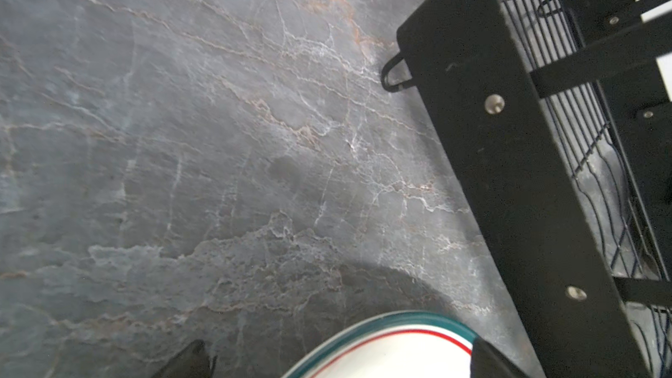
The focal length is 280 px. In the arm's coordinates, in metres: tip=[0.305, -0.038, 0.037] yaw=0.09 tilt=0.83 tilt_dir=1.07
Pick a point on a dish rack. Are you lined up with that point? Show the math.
Dish rack: pixel (534, 166)
Spot straight below the gripper: (322, 345)
Error right in the picture ~ 0.084 m
Error up in the picture ~ 0.067 m
Picture right, in the arm's axes = (cos(yaw), sin(yaw)) = (cos(0.09), sin(0.09)) = (0.996, 0.090)
Picture up, in the arm's axes = (-sin(yaw), cos(yaw)) = (-0.090, 0.996)
Move = error right * picture right + error up * picture up = 0.084 * (0.996, 0.090) + 0.067 * (-0.090, 0.996) = (0.078, 0.074) m
Goal = tip + move = (0.305, -0.038) + (0.078, 0.074) = (0.383, 0.036) m
Length of the move = sqrt(0.078**2 + 0.074**2) = 0.108 m
Lined up (within 0.02 m)? 0.108 >= 0.02, so no
